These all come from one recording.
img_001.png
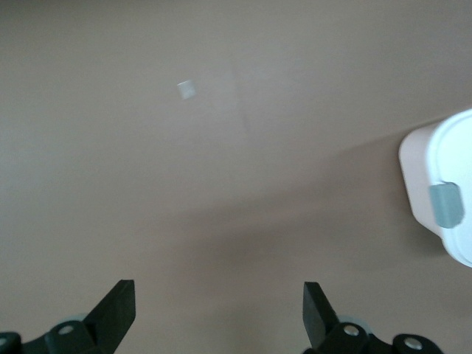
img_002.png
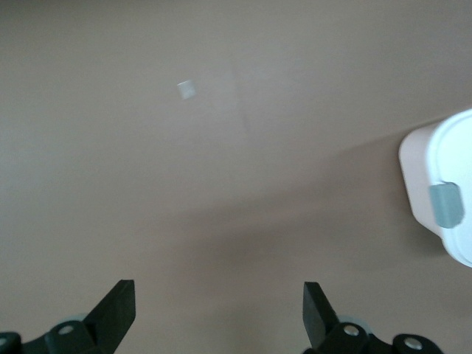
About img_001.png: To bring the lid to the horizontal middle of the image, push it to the left.
